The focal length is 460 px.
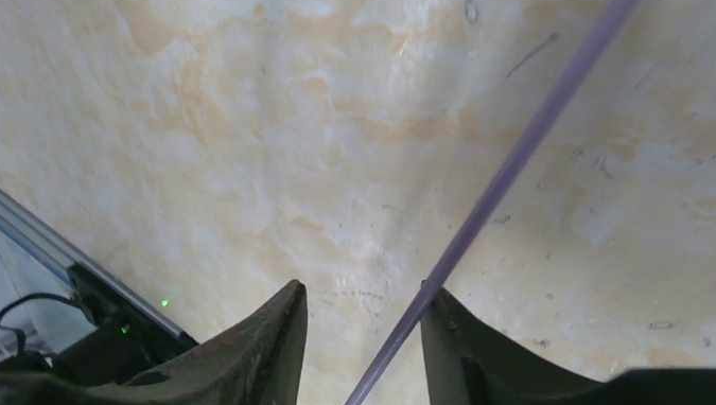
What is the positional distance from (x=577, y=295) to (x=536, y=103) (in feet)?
0.225

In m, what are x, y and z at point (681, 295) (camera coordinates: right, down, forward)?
(0.099, 0.028, 0.134)

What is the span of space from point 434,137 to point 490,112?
23 millimetres

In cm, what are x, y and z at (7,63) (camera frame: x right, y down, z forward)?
(-24.5, -9.7, 33.5)

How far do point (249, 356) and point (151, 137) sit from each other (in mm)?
219

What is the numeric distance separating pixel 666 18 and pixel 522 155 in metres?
0.051

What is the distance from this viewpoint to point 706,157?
11.6cm

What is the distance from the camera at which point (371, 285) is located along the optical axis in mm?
215

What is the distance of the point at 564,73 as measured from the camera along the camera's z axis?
0.127m

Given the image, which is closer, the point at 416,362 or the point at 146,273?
the point at 416,362

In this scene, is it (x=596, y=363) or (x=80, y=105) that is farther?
(x=80, y=105)

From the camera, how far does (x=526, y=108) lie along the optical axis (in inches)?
5.43

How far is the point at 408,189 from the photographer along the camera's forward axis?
0.583ft

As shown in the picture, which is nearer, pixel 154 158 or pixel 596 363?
pixel 596 363

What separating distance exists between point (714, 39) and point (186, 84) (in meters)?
0.209

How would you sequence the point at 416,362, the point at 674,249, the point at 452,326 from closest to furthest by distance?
the point at 452,326
the point at 674,249
the point at 416,362

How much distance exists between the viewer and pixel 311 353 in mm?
275

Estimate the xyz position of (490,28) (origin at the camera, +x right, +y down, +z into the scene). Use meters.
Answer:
(0.039, -0.051, 0.134)

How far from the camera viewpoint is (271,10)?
7.04 inches

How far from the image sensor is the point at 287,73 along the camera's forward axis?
0.615 ft

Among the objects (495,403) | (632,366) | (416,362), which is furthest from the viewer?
(416,362)

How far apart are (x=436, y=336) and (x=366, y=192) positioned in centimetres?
9.2

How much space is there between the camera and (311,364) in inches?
11.04
